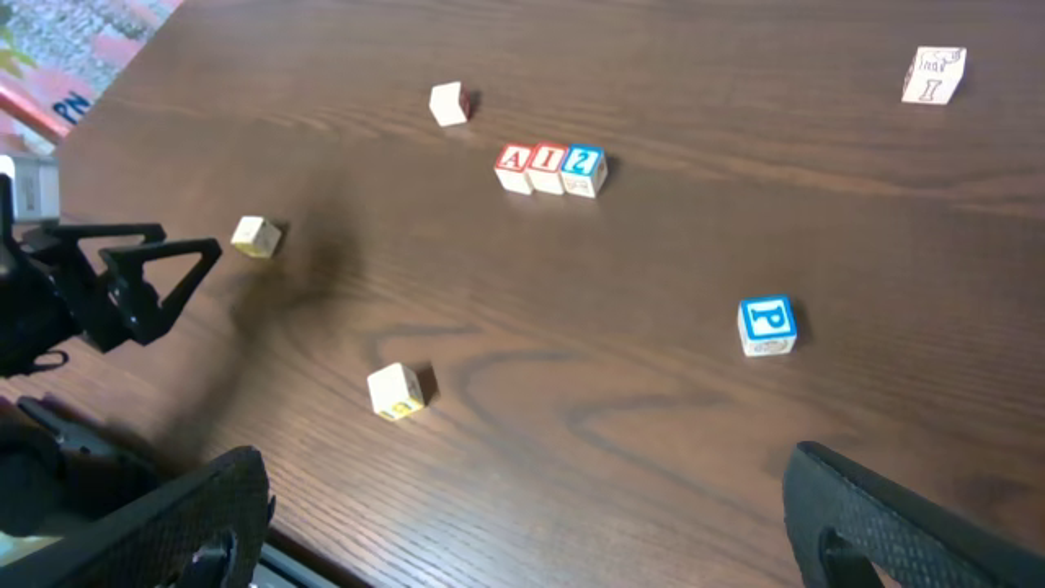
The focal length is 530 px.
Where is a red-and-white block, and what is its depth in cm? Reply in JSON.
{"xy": [513, 160], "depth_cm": 46.9}
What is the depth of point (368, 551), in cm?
38.1
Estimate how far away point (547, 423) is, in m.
0.386
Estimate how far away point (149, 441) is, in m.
0.486
